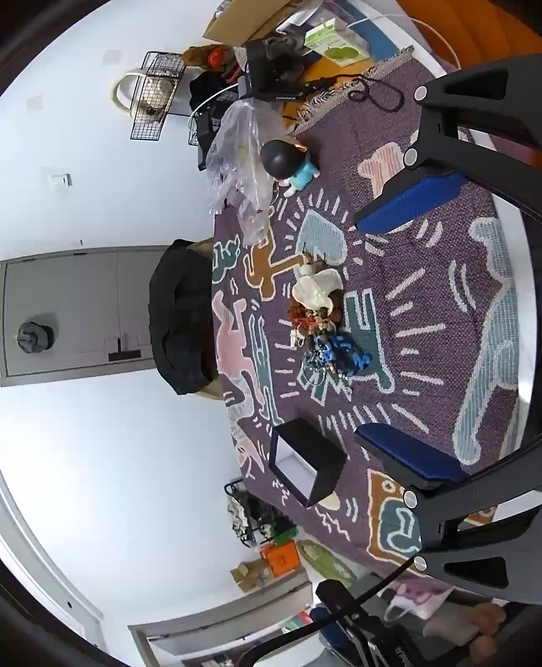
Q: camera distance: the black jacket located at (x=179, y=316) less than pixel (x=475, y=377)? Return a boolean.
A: False
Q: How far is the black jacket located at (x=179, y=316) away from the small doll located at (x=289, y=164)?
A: ~0.604 m
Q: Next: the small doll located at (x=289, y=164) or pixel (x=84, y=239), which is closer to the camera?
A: The small doll located at (x=289, y=164)
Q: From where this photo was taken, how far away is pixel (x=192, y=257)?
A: ~0.720 m
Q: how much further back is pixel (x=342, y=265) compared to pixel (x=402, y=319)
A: ~0.061 m
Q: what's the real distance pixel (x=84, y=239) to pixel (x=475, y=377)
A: ~1.901 m
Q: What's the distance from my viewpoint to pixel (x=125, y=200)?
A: ~0.989 m
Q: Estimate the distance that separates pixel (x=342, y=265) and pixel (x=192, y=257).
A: ~0.551 m
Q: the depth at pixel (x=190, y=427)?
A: ~1.676 m
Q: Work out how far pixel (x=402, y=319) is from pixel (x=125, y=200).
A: ~1.352 m
